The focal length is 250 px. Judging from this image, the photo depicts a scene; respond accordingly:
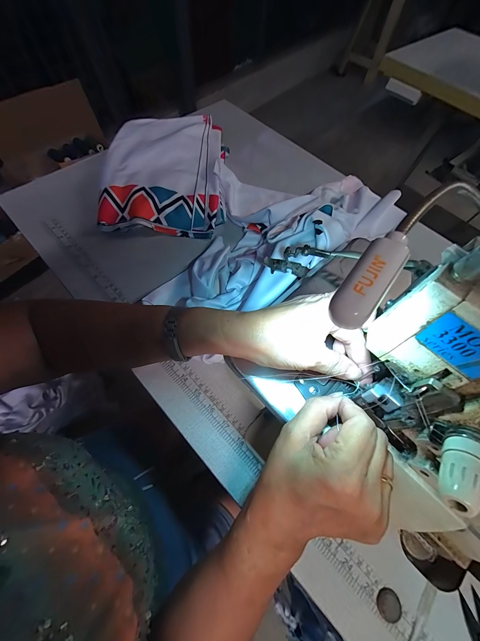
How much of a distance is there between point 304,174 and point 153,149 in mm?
400

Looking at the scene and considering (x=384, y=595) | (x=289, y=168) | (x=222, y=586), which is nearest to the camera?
(x=222, y=586)

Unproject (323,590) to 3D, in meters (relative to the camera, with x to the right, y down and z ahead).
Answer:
(0.080, 0.257, 0.235)

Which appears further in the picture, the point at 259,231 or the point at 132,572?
the point at 259,231

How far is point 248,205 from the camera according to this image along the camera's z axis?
1.503 ft

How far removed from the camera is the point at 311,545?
24.9 centimetres

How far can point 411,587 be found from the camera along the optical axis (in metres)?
0.24

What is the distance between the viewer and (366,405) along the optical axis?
19.6cm

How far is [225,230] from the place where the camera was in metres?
0.42

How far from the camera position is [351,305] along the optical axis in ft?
0.36

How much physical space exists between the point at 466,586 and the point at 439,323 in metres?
0.30

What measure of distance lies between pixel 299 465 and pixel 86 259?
0.40 metres

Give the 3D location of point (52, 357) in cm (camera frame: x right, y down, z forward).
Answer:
(-17.7, 3.5, 23.4)

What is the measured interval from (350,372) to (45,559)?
0.845ft

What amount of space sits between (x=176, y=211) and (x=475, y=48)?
3.892 feet

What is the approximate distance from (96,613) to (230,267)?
33.5 cm

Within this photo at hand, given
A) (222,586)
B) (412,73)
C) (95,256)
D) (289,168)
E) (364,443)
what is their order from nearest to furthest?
(364,443) < (222,586) < (95,256) < (289,168) < (412,73)

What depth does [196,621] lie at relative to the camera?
7.70 inches

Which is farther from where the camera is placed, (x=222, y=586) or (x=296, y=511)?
(x=222, y=586)

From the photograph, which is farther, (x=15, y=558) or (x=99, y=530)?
(x=99, y=530)

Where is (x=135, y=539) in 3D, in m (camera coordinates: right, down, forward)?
(-0.090, 0.186, 0.211)

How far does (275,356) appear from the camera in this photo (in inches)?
7.15

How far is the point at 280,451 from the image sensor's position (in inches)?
7.11
